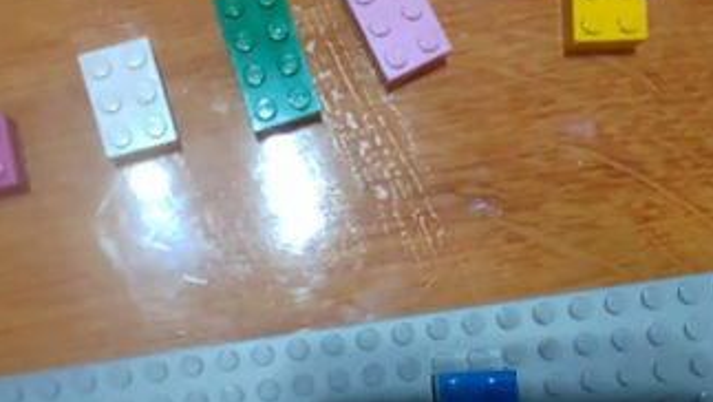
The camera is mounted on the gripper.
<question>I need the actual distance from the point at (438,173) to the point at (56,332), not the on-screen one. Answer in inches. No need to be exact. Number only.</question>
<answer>4</answer>
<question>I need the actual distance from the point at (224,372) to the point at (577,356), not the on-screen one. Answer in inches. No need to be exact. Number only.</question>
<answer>3</answer>
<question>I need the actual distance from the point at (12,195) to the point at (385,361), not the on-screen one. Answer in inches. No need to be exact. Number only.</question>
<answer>4</answer>
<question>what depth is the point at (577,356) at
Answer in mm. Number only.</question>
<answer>225</answer>
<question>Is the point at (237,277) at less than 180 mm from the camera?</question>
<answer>no</answer>
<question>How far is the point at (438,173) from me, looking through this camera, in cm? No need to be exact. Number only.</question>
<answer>23</answer>
